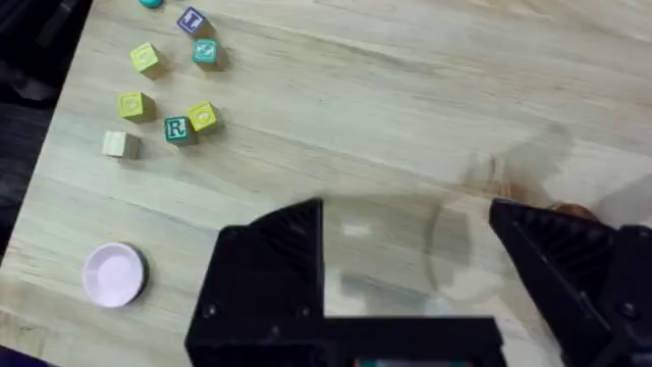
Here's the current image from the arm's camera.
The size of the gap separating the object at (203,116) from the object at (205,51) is 4.9cm.
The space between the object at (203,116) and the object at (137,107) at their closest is 6.0cm.
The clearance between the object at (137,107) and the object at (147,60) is 2.9cm.
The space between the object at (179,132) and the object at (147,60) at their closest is 7.5cm.
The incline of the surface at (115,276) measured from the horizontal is 1 deg.
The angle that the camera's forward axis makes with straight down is 9 deg.
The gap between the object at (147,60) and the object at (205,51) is 4.5cm.
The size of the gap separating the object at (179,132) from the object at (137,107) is 3.5cm.
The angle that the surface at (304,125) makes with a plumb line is 90 deg.
